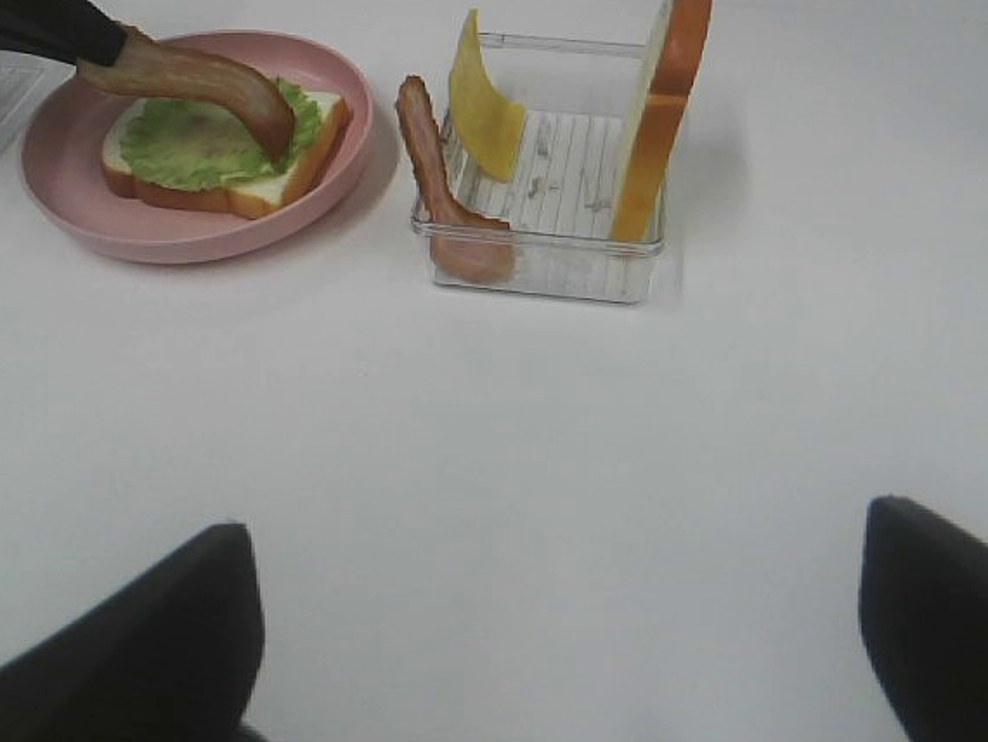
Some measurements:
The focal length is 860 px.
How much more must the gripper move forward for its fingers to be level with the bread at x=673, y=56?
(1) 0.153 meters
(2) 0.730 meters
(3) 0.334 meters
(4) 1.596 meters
3

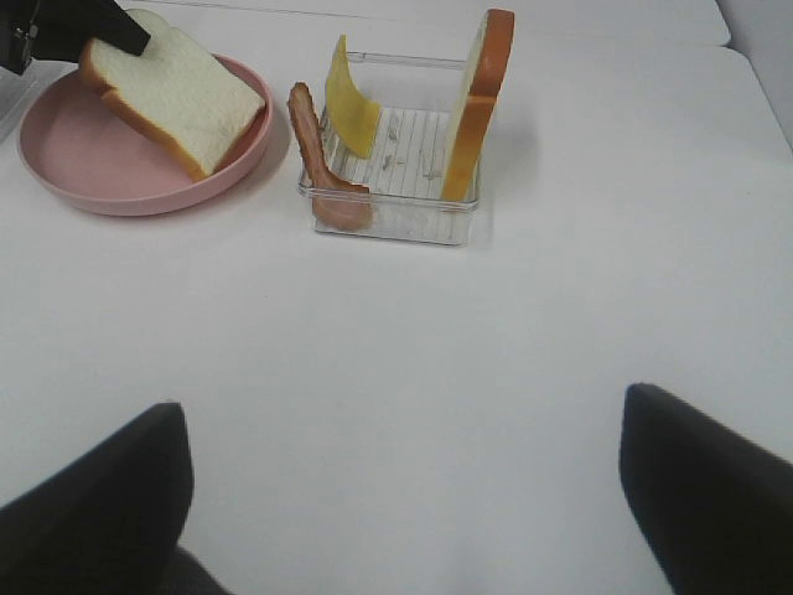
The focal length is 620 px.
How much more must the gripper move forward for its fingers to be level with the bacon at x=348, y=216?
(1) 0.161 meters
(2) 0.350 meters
2

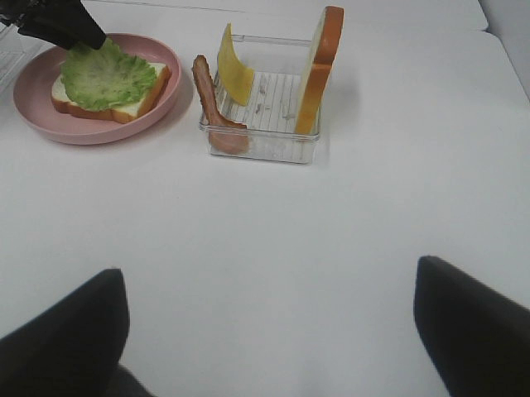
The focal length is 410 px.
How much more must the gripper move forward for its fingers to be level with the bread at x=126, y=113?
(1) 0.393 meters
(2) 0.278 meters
1

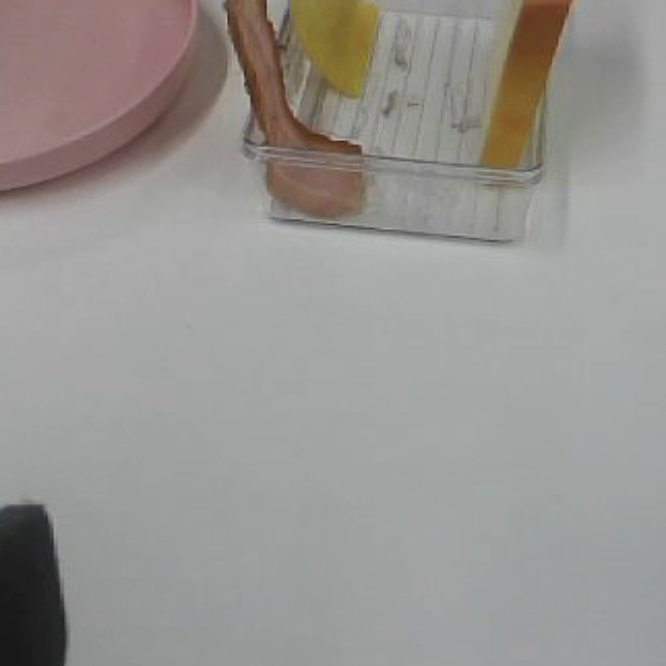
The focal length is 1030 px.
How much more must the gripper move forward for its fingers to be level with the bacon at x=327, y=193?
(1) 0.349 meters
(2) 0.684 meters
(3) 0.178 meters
1

